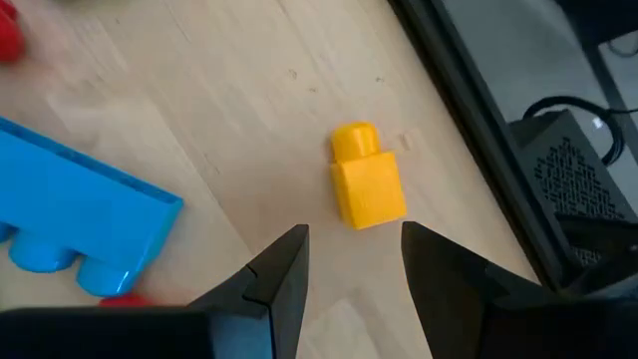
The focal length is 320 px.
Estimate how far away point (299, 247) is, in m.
0.087
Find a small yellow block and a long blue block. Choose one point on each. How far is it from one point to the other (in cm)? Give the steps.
Small yellow block: pixel (367, 184), depth ≈ 17.9 cm
Long blue block: pixel (69, 215), depth ≈ 15.0 cm
Gap across the image ≈ 14.5 cm
Depth gap = 17.9 − 15.0 = 2.9 cm
Total distance = √(gap across the image² + depth gap²) = √(14.5² + 2.9²) = 14.8 cm
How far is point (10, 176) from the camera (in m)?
0.145
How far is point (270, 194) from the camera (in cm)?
20.0
